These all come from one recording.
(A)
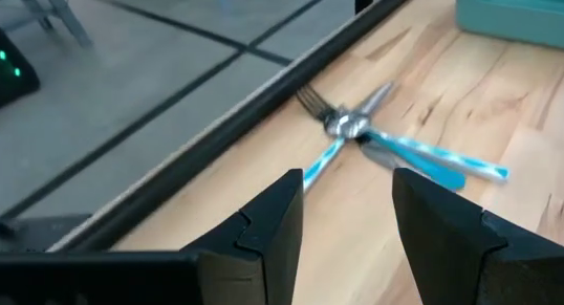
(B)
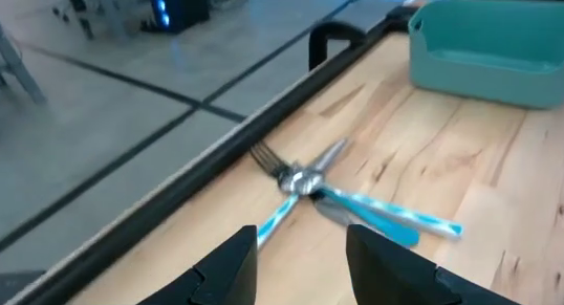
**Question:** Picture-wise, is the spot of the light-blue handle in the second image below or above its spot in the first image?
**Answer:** below

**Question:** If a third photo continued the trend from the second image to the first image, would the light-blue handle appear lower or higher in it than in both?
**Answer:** higher

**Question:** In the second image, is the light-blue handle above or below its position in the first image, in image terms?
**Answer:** below

